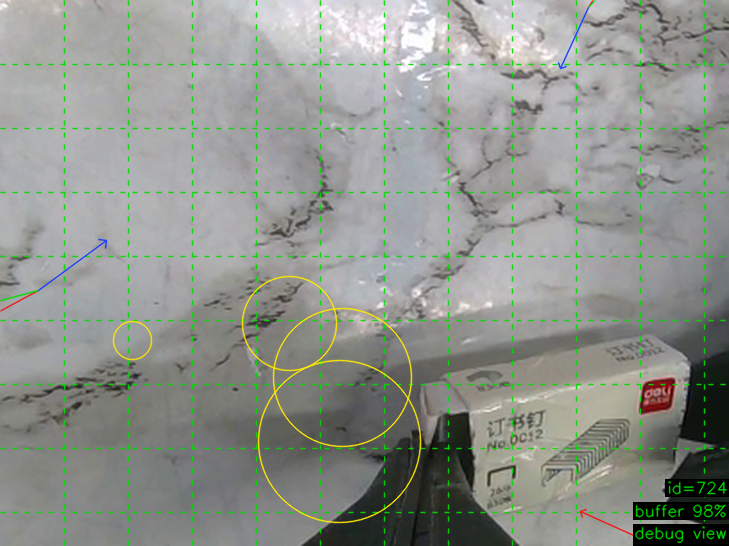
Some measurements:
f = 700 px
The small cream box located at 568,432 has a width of 0.031 m.
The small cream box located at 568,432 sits 0.151 m from the camera.
